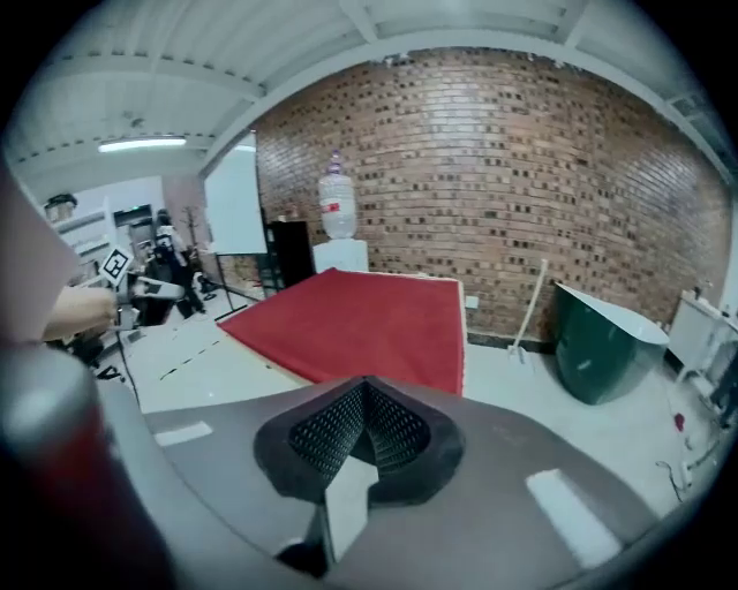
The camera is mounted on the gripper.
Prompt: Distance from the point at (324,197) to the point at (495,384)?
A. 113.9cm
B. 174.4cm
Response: B

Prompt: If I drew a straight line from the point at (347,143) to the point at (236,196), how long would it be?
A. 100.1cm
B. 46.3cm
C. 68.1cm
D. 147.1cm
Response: A

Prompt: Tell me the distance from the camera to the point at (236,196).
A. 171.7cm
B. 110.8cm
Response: B

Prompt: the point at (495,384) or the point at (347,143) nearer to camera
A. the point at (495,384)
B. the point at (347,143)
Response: A

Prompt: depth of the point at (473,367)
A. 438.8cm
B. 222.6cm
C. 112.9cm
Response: C

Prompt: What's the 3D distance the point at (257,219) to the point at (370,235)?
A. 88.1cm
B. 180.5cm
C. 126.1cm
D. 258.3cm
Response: A

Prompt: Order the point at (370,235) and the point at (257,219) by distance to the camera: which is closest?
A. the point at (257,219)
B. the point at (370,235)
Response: A

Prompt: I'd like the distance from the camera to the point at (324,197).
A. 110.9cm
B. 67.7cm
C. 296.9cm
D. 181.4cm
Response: A

